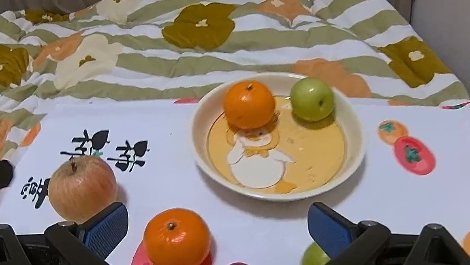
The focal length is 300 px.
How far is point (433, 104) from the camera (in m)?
0.577
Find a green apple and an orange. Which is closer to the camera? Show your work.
Green apple: at (311, 96), depth ≈ 33.2 cm
Orange: at (176, 237), depth ≈ 23.3 cm
Compare the depths: 23.3 < 33.2
Answer: orange
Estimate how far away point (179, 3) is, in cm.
107.4
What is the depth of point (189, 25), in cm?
97.6
